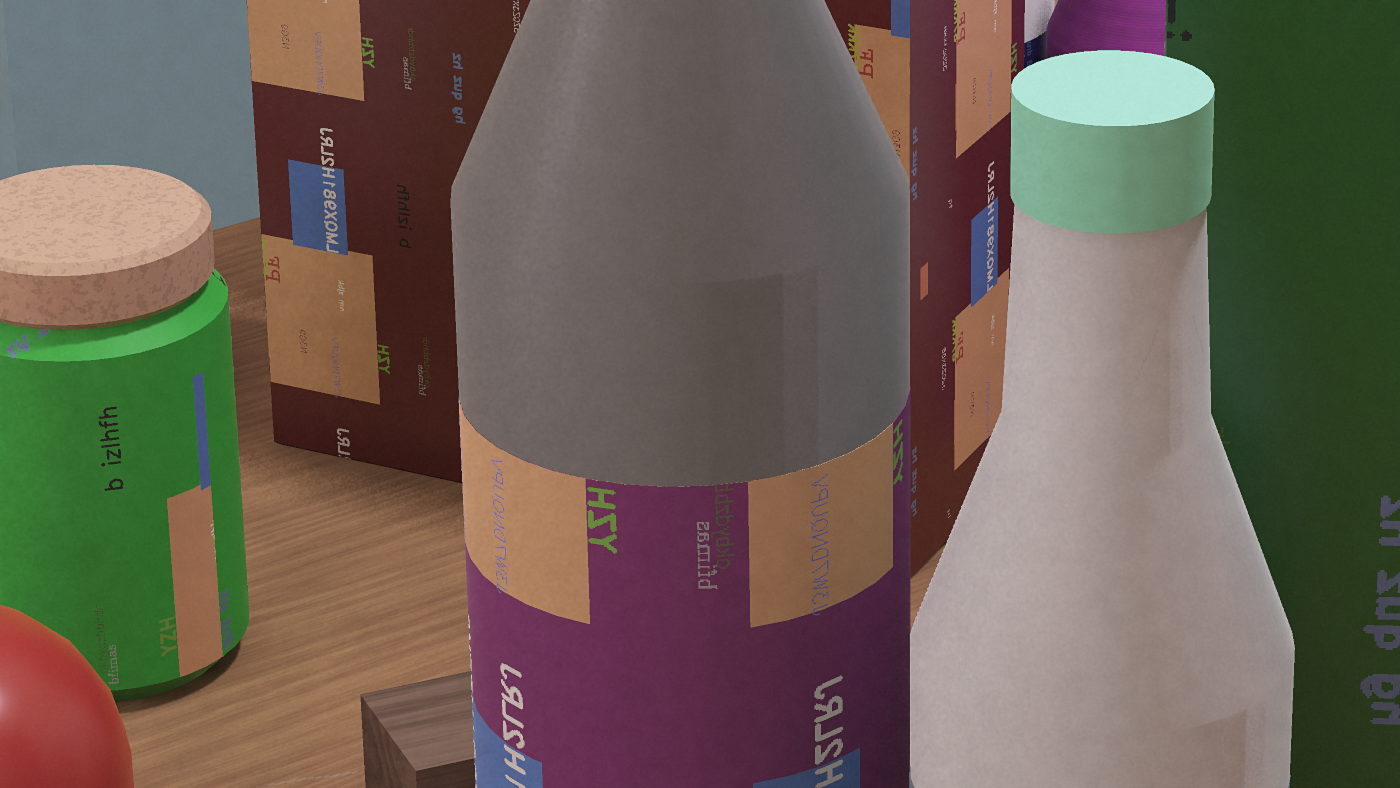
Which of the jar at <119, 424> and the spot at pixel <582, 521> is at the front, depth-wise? The spot at pixel <582, 521> is nearer.
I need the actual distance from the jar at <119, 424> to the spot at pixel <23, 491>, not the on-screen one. My estimate is 2.6cm.
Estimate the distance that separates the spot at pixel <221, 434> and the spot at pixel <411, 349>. That's roughly 10.1cm.
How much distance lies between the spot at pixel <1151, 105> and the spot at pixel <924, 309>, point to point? I get 34.2cm.
